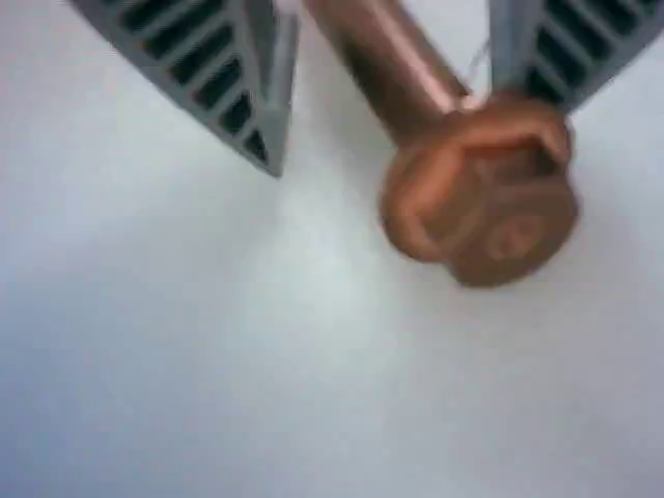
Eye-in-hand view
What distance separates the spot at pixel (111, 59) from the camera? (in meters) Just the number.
0.111

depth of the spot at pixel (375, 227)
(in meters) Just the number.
0.128

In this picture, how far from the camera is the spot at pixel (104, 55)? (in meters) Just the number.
0.110

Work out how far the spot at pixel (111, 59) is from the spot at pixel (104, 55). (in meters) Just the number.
0.002

